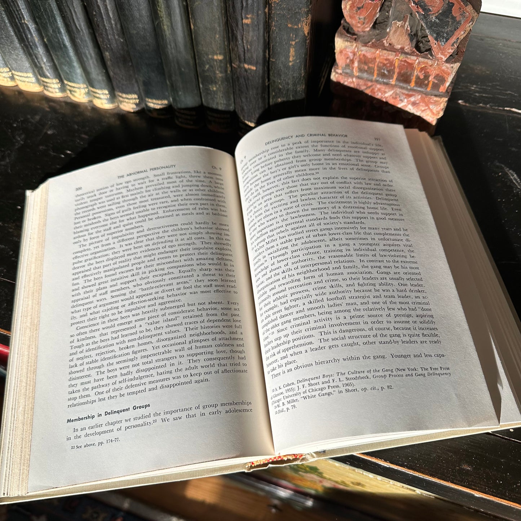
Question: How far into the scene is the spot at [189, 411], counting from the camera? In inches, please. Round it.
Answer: 17 in.

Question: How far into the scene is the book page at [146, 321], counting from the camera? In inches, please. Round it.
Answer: 18 in.

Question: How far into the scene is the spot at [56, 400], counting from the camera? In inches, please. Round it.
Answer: 18 in.

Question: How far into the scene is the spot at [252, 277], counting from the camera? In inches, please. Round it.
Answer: 19 in.

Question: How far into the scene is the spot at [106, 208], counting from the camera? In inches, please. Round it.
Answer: 20 in.

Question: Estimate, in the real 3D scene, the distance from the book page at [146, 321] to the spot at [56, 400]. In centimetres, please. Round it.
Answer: 7 cm.

